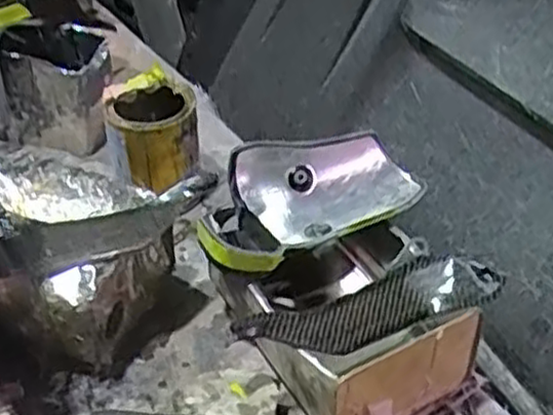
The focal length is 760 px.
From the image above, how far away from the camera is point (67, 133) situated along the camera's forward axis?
1009 mm

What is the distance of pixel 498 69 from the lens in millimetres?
1353

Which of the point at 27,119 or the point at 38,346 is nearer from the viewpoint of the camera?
the point at 38,346

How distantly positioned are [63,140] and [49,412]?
426mm

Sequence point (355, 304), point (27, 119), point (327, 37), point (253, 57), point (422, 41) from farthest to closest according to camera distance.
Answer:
point (253, 57)
point (327, 37)
point (422, 41)
point (27, 119)
point (355, 304)

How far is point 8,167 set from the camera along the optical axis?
2.620 ft

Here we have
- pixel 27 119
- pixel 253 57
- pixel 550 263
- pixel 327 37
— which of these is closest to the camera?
pixel 27 119

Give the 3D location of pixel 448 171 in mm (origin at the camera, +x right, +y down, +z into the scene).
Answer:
(338, -71, 1495)

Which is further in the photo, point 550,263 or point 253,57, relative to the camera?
point 253,57

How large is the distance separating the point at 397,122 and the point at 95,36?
0.780 metres

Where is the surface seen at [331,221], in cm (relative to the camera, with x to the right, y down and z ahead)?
(5.5, 1.4, 75.7)

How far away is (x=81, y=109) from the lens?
0.984 meters

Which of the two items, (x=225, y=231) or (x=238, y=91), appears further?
(x=238, y=91)

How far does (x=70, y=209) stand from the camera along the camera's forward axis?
74.9cm

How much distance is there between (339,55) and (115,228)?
1015 millimetres

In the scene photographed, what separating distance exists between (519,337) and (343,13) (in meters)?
0.733

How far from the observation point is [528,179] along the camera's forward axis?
54.37 inches

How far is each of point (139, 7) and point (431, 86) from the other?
1036 millimetres

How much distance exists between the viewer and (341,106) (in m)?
1.656

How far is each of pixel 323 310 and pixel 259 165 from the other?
0.156 meters

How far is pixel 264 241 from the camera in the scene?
71.0 centimetres

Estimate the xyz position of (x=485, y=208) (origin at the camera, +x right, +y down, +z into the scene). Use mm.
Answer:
(399, 1, 1454)

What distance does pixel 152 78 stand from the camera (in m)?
0.885
